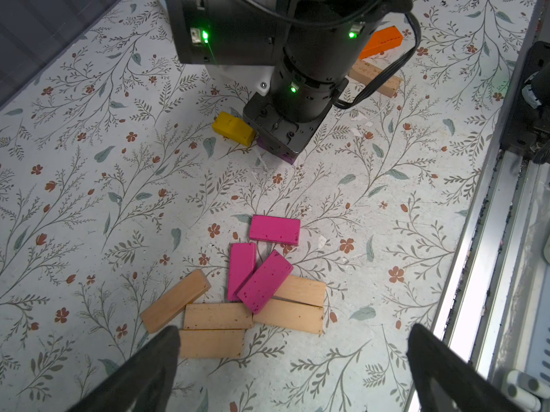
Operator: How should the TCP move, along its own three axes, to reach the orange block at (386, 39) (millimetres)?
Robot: Move 152 mm right, 142 mm up and 378 mm forward.
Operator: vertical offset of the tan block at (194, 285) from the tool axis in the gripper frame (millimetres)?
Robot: The up/down move of the end effector in its own frame that lines it up with the tan block at (194, 285) is 107 mm down.
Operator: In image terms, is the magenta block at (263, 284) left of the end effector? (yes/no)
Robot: Yes.
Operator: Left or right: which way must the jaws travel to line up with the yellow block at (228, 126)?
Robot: Left, that's it.
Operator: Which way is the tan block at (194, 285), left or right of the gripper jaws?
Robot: Left, as far as I can tell.
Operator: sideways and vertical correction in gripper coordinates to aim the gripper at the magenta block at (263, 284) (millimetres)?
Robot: It's 30 mm left and 91 mm down.
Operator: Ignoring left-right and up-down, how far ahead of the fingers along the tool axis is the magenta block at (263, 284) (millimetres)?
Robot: Looks like 120 mm.
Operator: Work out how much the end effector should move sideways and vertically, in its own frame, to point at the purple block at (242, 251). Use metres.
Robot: To center the purple block at (242, 251) on the tool axis, the gripper moves 0.057 m left and 0.079 m down.
